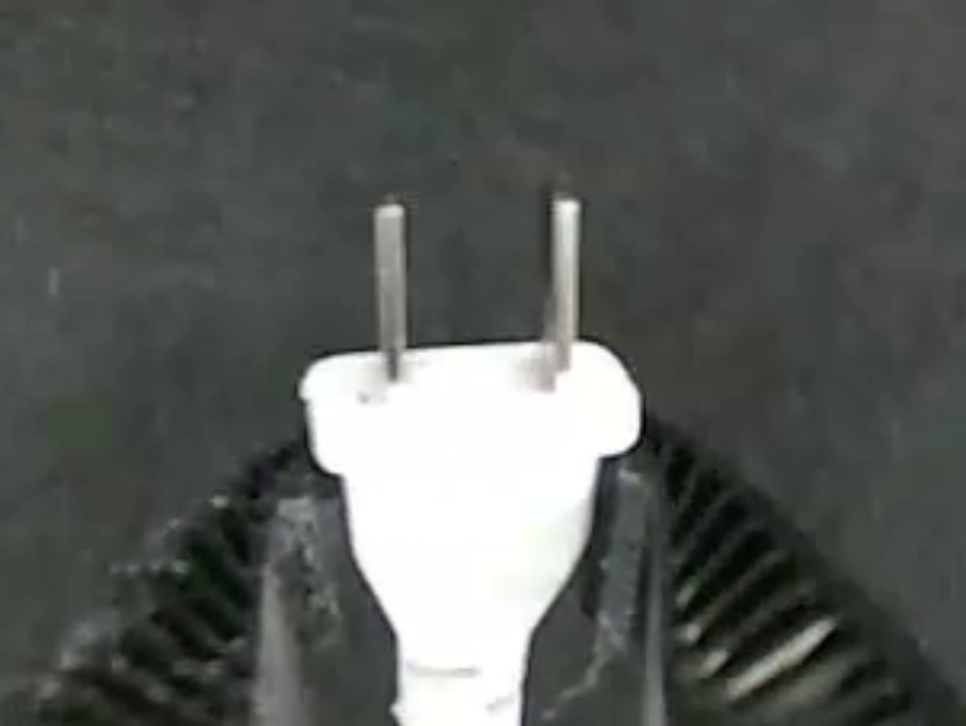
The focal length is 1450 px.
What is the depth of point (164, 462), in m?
0.148
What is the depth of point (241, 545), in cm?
11.1
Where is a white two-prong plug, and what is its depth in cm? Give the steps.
Location: (468, 452)
Opposite edges: (350, 527), (627, 450)
Span in the image = sqrt((627 - 350)**2 + (527 - 450)**2) = 288 px
Real span ~ 2.4 cm
Depth = focal length * real span / span in the image = 1450 * 2.4 / 288 = 12.1 cm
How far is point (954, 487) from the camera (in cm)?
16.2
